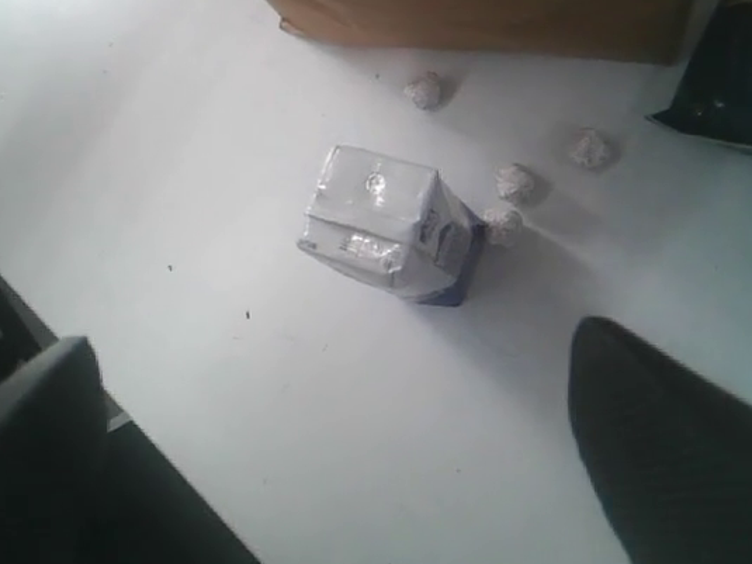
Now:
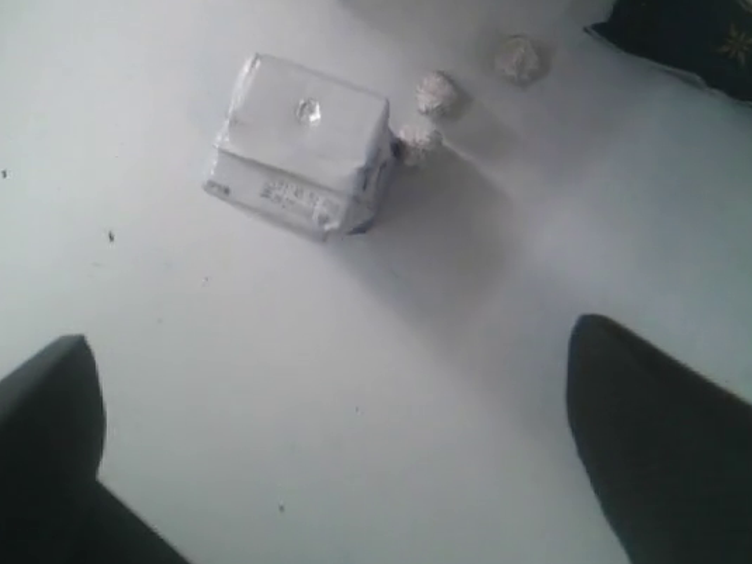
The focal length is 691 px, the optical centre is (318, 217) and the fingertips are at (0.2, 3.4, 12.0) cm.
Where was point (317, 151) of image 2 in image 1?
[382, 212]
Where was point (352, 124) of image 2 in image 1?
[409, 190]
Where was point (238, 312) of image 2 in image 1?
[349, 380]
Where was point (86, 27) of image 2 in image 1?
[232, 152]
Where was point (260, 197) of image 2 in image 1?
[339, 250]
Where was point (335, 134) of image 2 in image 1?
[396, 198]
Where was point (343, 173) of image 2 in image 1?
[403, 228]
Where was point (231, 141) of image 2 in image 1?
[317, 209]
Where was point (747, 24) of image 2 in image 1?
out of view
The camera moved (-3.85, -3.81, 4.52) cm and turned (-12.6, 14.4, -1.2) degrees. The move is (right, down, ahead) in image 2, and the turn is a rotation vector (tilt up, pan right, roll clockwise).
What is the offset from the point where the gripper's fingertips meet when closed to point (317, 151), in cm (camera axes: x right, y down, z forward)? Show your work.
Same point in image 1: (382, 212)
Lens distortion: small
Without the rotation = (382, 212) rotated by (12.6, -14.4, 1.2) degrees = (208, 55)
Shift in x = 208 - 317 = -109 px
Pixels from centre = 208 - 318 = -110 px
Depth = (focal length * move right - pixels from centre * move ahead) / shift = (691 * (-3.85) - (-110) * 4.52) / (-109) = (-2660.35 - (-497.2)) / (-109) = -2163.15 / (-109) = 19.8 cm
Right of the camera = (x - centre x) * depth / focal length = (317 - 318) * 19.8 / 691 = 0.0 cm
Down from the camera = (y - centre y) * depth / focal length = (151 - 217) * 19.8 / 691 = -1.9 cm
From the fingertips = (right, down, depth) - fingertips = (0.0, -1.9, 19.8) - (0.2, 3.4, 12.0) = (-0.2, -5.3, 7.8) cm
Between the fingers? no
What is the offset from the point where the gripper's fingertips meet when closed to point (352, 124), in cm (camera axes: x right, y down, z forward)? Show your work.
Same point in image 1: (409, 190)
Lens distortion: small
Without the rotation = (409, 190) rotated by (12.6, -14.4, 1.2) degrees = (236, 33)
Shift in x = 236 - 352 = -116 px
Pixels from centre = 236 - 318 = -82 px
Depth = (focal length * move right - pixels from centre * move ahead) / shift = (691 * (-3.85) - (-82) * 4.52) / (-116) = (-2660.35 - (-370.64)) / (-116) = -2289.71 / (-116) = 19.7 cm
Right of the camera = (x - centre x) * depth / focal length = (352 - 318) * 19.7 / 691 = 1.0 cm
Down from the camera = (y - centre y) * depth / focal length = (124 - 217) * 19.7 / 691 = -2.7 cm
From the fingertips = (right, down, depth) - fingertips = (1.0, -2.7, 19.7) - (0.2, 3.4, 12.0) = (0.8, -6.1, 7.7) cm
Between the fingers? no
